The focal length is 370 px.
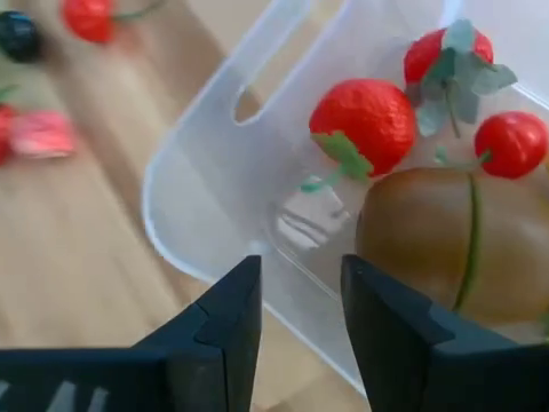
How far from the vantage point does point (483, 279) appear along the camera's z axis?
0.117 metres

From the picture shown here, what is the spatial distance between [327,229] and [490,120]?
77mm

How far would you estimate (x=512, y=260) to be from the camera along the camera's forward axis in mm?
116

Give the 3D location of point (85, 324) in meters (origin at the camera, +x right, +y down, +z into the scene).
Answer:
(-0.097, 0.061, 0.190)

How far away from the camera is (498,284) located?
11.7 cm

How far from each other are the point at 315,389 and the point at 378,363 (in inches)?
3.84

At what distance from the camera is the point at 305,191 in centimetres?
17.3

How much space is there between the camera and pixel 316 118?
0.502 feet

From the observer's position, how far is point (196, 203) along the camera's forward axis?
183 millimetres

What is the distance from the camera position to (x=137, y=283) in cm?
18.6

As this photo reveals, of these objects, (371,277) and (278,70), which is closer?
(371,277)

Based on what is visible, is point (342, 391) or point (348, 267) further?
point (342, 391)

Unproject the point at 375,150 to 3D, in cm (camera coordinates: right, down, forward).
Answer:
(3.9, -2.1, 14.3)

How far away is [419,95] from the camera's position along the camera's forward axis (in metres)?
0.155

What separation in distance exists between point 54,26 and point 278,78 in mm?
136

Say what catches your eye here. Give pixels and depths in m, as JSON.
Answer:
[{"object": "tupperware", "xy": [243, 161], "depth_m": 0.180}, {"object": "brown kiwi", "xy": [464, 245], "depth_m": 0.118}]

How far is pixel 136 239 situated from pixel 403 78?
149mm
